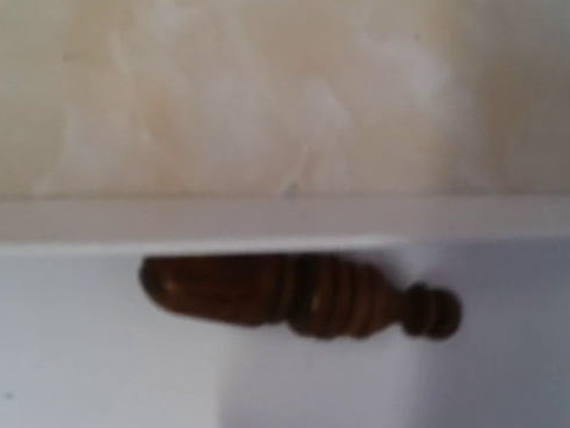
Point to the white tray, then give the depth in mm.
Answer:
(288, 221), 110 mm

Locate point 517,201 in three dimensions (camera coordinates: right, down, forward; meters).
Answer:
(0.053, -0.003, 0.133)

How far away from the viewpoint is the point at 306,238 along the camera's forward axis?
0.340 ft

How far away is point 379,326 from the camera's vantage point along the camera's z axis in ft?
0.392

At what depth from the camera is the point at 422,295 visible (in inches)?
4.93

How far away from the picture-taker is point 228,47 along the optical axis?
0.112 metres

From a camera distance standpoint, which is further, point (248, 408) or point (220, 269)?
point (248, 408)

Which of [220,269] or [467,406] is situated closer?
[220,269]

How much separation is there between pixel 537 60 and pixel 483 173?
2.9 centimetres

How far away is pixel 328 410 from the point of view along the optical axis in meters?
0.132

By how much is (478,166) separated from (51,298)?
0.095m

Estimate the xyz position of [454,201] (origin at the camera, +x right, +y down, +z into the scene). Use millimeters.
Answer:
(37, -3, 128)

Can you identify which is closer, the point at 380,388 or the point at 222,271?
the point at 222,271

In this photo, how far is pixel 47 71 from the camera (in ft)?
0.345

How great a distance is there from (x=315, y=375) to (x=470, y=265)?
1.69 inches

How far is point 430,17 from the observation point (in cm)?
12.1

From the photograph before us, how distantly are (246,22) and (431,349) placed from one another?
83 mm

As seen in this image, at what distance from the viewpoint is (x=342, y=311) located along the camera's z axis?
0.372 feet
